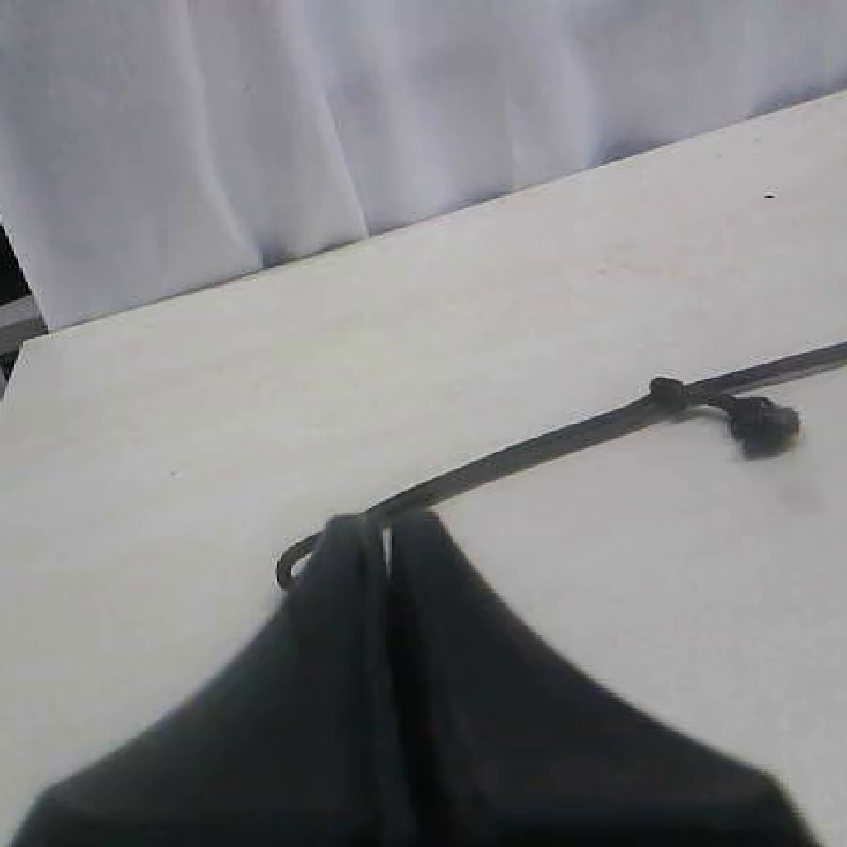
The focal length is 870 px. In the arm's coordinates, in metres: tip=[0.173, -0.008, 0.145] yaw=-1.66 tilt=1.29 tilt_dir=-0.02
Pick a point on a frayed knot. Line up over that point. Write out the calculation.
Frayed knot: at (766, 426)
Going straight down, the gripper lands: below the image
Error right in the image ≈ 0.136 m
Error up in the image ≈ 0.226 m
Image right, in the arm's axes = (cos(yaw), sin(yaw)) = (cos(-1.66), sin(-1.66)) = (-0.089, -0.996)
Image up, in the arm's axes = (-sin(yaw), cos(yaw)) = (0.996, -0.089)
Move = error right × image right + error up × image up = 0.136 × (-0.089, -0.996) + 0.226 × (0.996, -0.089) = (0.213, -0.156) m
New position = tip + move = (0.173, -0.008) + (0.213, -0.156) = (0.386, -0.164) m
Length of the move = √(0.213² + (-0.156)²) = 0.264 m
Lined up before moving (within 0.02 m)? 0.264 ≥ 0.02, so no
